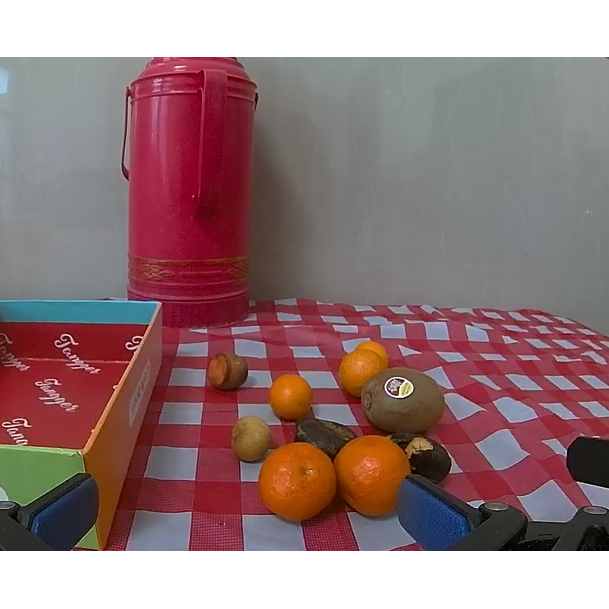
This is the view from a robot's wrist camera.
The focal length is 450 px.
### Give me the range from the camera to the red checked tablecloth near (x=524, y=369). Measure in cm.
The photo places the red checked tablecloth near (x=524, y=369) at a depth of 44.9 cm.

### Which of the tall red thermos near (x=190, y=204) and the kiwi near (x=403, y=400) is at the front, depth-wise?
Between the tall red thermos near (x=190, y=204) and the kiwi near (x=403, y=400), the one closer to the camera is the kiwi.

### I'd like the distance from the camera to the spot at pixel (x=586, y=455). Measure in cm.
From the lens, the spot at pixel (x=586, y=455) is about 15.1 cm away.

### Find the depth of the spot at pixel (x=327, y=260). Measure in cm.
By my estimate, the spot at pixel (x=327, y=260) is 64.9 cm from the camera.

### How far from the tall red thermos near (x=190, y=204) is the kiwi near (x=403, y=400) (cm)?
The distance separating the kiwi near (x=403, y=400) and the tall red thermos near (x=190, y=204) is roughly 29.3 cm.

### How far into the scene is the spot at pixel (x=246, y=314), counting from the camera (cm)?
From the viewpoint of this photo, the spot at pixel (x=246, y=314) is 53.8 cm away.

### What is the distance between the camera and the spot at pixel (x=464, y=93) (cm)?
Seen from the camera, the spot at pixel (x=464, y=93) lies at a depth of 62.3 cm.

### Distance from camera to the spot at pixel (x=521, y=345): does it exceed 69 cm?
Nope.

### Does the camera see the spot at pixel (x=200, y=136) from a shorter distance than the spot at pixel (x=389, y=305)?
Yep.

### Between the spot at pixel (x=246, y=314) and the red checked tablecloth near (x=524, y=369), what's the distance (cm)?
The straight-line distance between the spot at pixel (x=246, y=314) and the red checked tablecloth near (x=524, y=369) is 32.5 cm.

